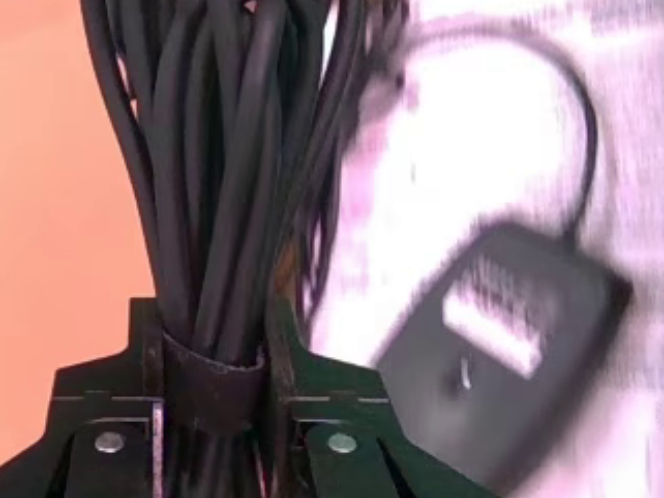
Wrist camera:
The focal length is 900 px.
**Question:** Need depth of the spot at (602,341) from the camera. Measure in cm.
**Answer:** I'd say 26.6 cm.

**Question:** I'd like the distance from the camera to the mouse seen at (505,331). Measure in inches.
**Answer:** The camera is 10.8 in from the mouse seen at (505,331).

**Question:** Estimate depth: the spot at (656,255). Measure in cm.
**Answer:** I'd say 26.8 cm.

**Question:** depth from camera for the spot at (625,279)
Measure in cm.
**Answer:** It's about 27.0 cm away.

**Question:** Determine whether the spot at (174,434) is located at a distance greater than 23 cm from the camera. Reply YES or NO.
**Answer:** NO

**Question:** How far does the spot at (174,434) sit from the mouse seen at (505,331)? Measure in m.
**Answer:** Somewhere around 0.146 m.

